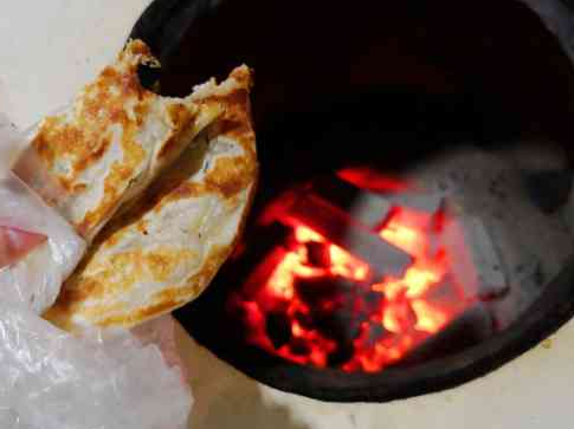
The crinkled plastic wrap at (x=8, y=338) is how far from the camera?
18.1 inches
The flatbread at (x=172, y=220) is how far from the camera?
19.3 inches
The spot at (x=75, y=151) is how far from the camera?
19.3 inches
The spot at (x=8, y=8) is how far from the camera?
24.0 inches
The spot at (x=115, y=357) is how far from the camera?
18.1 inches
